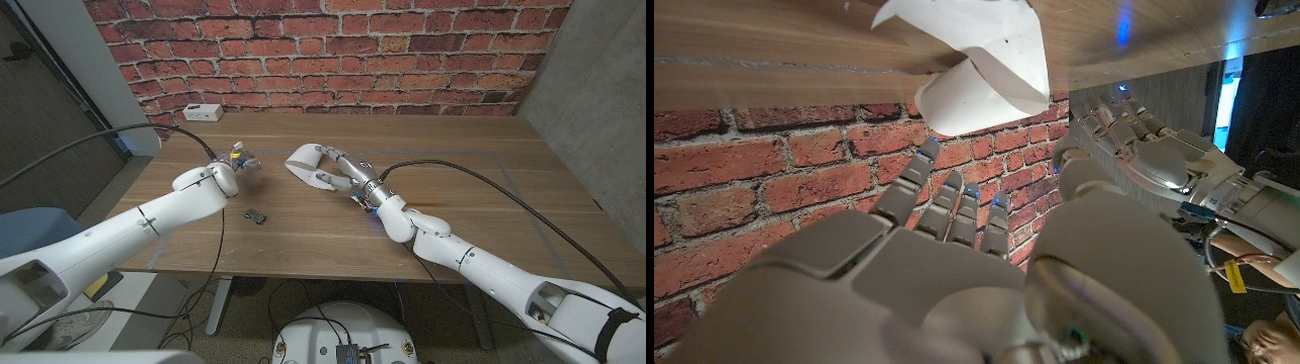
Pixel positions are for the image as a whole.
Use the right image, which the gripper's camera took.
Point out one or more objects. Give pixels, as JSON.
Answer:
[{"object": "paper", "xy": [979, 62]}]

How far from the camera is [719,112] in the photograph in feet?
1.16

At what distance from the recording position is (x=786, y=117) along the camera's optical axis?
406 mm

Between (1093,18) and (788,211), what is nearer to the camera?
(1093,18)

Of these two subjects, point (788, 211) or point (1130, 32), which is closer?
point (1130, 32)

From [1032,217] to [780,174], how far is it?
79.8 cm

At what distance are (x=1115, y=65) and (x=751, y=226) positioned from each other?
848 mm

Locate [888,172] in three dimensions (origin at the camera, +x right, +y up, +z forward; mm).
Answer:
(-221, 39, 536)

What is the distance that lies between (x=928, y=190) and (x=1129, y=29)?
49.9 centimetres

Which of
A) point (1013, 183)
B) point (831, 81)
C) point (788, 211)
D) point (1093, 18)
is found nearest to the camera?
point (1093, 18)

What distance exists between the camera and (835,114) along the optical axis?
0.46 meters

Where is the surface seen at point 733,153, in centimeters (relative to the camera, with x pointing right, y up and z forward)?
(-40.6, 5.6, 36.8)

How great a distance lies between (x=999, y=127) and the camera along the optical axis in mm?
770

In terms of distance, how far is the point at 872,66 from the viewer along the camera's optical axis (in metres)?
0.26

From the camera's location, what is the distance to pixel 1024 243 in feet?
3.04

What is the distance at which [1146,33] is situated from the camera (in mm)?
314

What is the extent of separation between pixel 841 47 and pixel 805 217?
1.216ft

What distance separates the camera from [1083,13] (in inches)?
8.10
